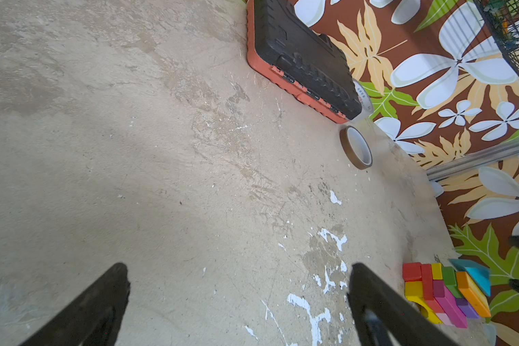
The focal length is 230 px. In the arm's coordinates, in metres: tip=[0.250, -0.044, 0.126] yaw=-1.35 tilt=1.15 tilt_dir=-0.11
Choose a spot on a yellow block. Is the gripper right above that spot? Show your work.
Yellow block: at (467, 287)
Going straight down, the gripper lands at: (144, 293)
Offset right in the picture ≈ 0.439 m
Offset up in the picture ≈ 0.011 m
Picture right, in the arm's axes = (cos(yaw), sin(yaw)) = (cos(-1.35), sin(-1.35)) = (0.219, -0.976)
Picture up, in the arm's axes = (-sin(yaw), cos(yaw)) = (0.976, 0.219)
Move = offset right * picture right + offset up * picture up = 0.439 * (0.219, -0.976) + 0.011 * (0.976, 0.219) = (0.107, -0.426) m
New position = tip + move = (0.250, -0.044) + (0.107, -0.426) = (0.357, -0.470) m
Distance to move = sqrt(0.107^2 + (-0.426)^2) = 0.439 m
Lined up (within 0.02 m)? 0.439 >= 0.02, so no
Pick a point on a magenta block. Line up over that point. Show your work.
Magenta block: at (444, 298)
Going straight down, the gripper lands at: (144, 293)
Offset right in the picture ≈ 0.430 m
Offset up in the picture ≈ -0.001 m
Picture right, in the arm's axes = (cos(yaw), sin(yaw)) = (cos(-1.35), sin(-1.35)) = (0.219, -0.976)
Picture up, in the arm's axes = (-sin(yaw), cos(yaw)) = (0.976, 0.219)
Move = offset right * picture right + offset up * picture up = 0.430 * (0.219, -0.976) + (-0.001) * (0.976, 0.219) = (0.093, -0.420) m
New position = tip + move = (0.250, -0.044) + (0.093, -0.420) = (0.343, -0.464) m
Distance to move = sqrt(0.093^2 + (-0.420)^2) = 0.430 m
Lined up to begin with (within 0.02 m)? 0.430 >= 0.02, so no
